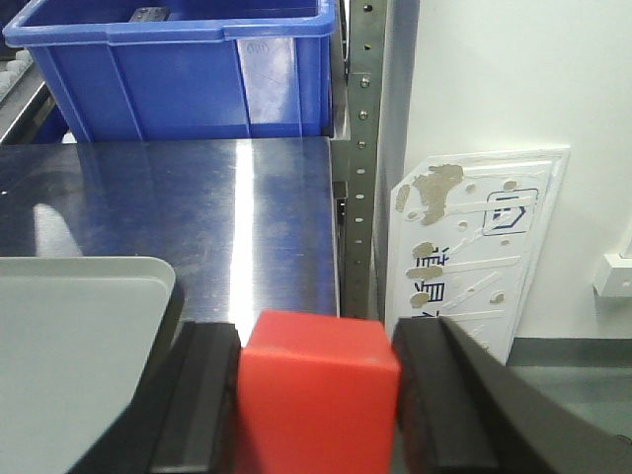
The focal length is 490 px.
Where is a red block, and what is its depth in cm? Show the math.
Pixel: (314, 396)
Opposite edges: (237, 391), (397, 398)
Size in pixels = sqrt((397 - 237)**2 + (398 - 391)**2) = 160 px
Actual size ~ 3.2 cm
Distance from the camera = focal length * actual size / size in pixels = 490 * 3.2 / 160 = 9.8 cm
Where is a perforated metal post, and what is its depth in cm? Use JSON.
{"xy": [360, 148], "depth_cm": 77.3}
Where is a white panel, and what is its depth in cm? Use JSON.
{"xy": [474, 248], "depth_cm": 97.9}
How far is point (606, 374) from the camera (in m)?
1.254
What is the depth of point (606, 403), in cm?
120.5
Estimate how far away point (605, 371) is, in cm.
126.0
